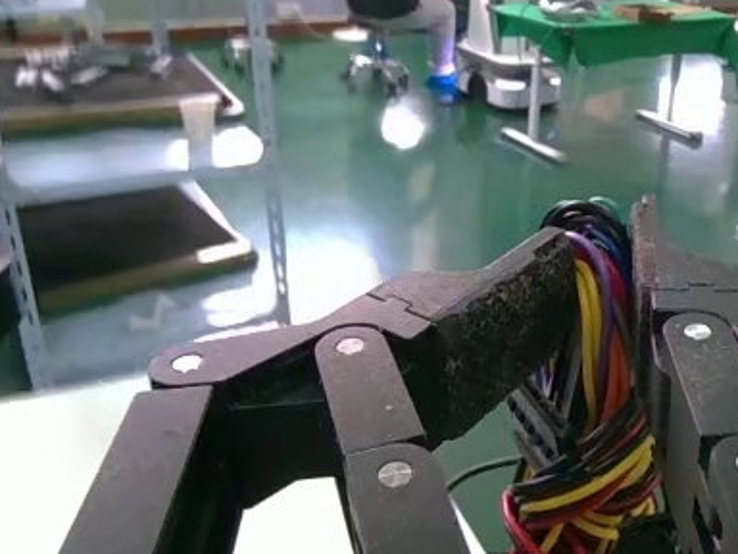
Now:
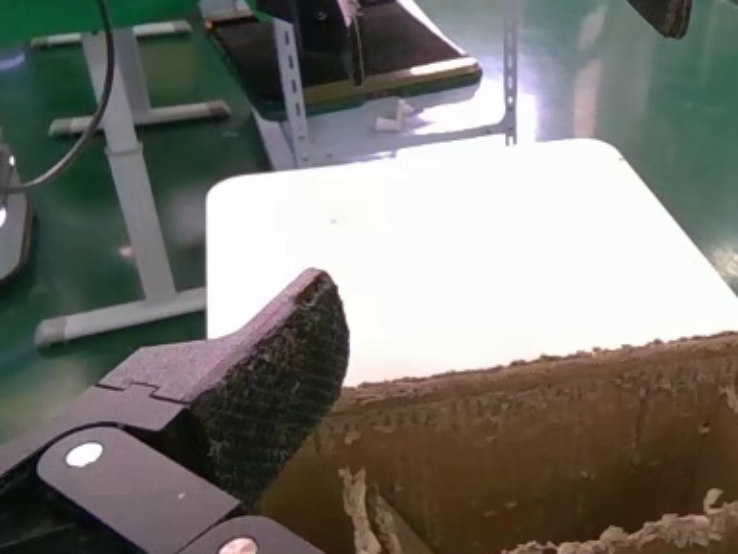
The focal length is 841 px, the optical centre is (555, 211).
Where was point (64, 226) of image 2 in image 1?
out of view
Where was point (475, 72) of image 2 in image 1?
[250, 258]
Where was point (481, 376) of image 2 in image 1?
out of view
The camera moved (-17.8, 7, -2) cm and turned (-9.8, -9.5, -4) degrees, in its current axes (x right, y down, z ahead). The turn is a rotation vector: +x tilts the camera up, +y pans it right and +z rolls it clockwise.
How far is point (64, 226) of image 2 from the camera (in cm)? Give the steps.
Match in image 1: out of view, so can't triangulate
Estimated depth ≈ 212.7 cm
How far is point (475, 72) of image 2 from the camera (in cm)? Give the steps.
Match in image 1: (250, 258)
Lens distortion: small
Without the rotation = (250, 258) rotated by (9.8, 9.5, 4) degrees = (401, 99)
Disparity in x = 401 - 475 = -74 px
Pixels from centre = 401 - 555 = -154 px
Depth = (focal length × move right - pixels from centre × move ahead) / disparity = (841 × (-17.8) - (-154) × (-2)) / (-74) = (-14969.8 - 308) / (-74) = -15277.8 / (-74) = 206.5 cm
